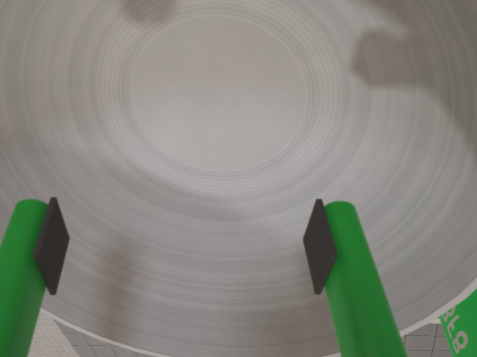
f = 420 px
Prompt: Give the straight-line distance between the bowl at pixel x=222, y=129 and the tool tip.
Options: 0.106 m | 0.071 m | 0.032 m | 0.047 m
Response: 0.071 m

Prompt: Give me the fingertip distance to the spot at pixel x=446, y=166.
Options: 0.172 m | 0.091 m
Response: 0.091 m

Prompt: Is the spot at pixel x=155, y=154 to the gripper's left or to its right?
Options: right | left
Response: left

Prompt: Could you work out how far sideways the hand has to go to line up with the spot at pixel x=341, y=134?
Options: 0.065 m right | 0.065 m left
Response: 0.065 m right

